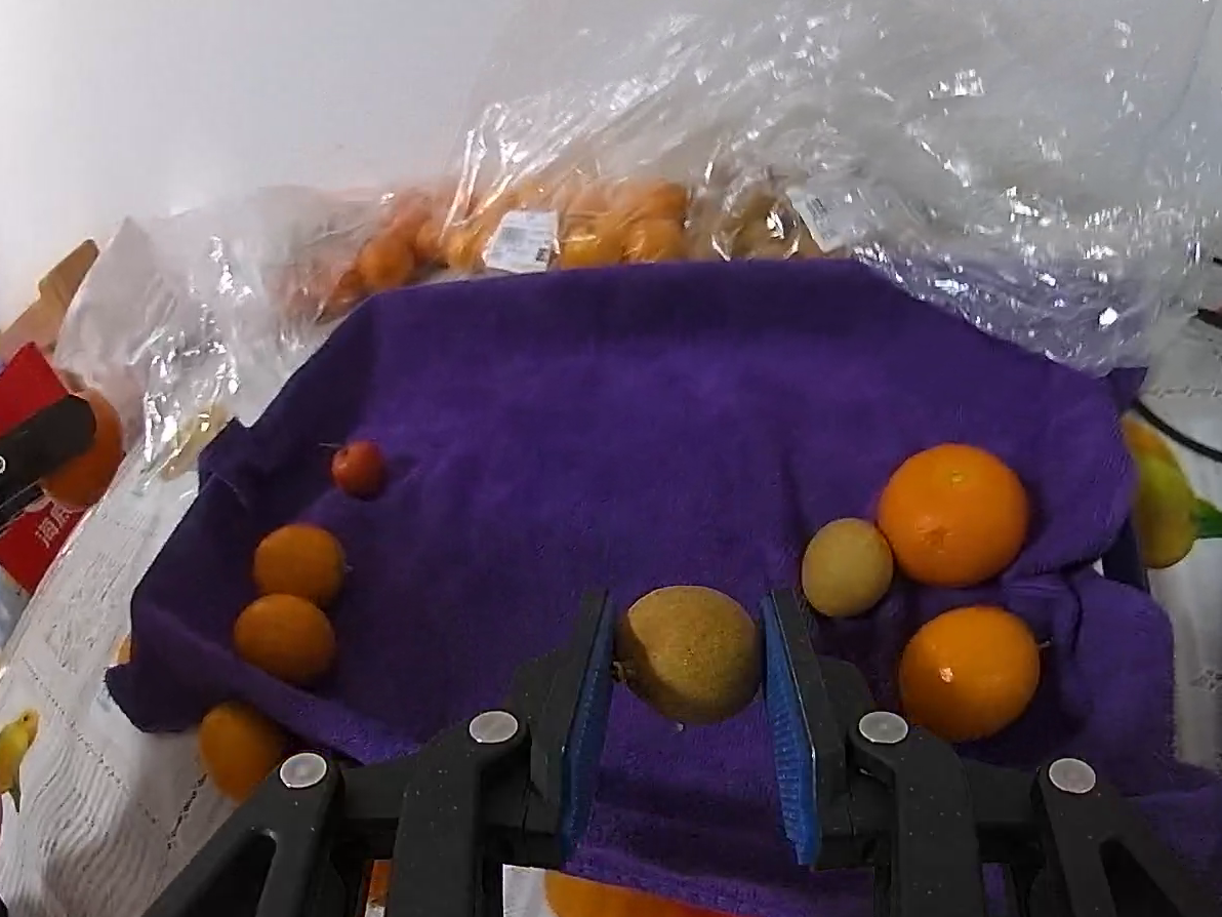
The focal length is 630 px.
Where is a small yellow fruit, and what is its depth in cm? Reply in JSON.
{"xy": [846, 567], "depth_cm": 15.2}
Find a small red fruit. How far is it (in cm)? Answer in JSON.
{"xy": [359, 468], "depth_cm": 23.0}
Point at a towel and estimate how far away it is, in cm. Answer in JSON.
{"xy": [677, 406], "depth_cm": 23.9}
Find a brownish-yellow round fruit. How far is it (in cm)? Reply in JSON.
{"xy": [692, 654], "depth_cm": 10.3}
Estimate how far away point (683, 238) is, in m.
0.311
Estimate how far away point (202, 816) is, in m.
0.143
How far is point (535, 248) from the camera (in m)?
0.331
